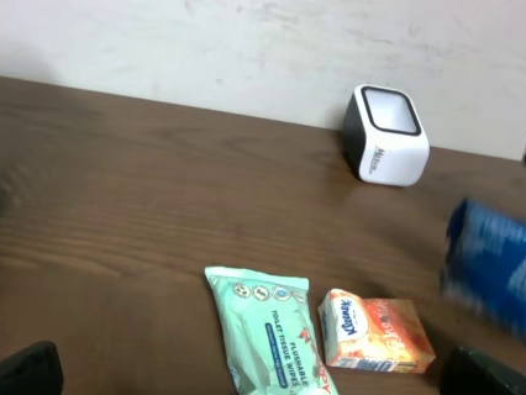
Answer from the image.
Does dragging the small orange-white packet at [375, 340] leftward take it away from the middle of the image?
no
To move the small orange-white packet at [375, 340] farther from the middle of the picture, which way would it have to go, right or left?
right
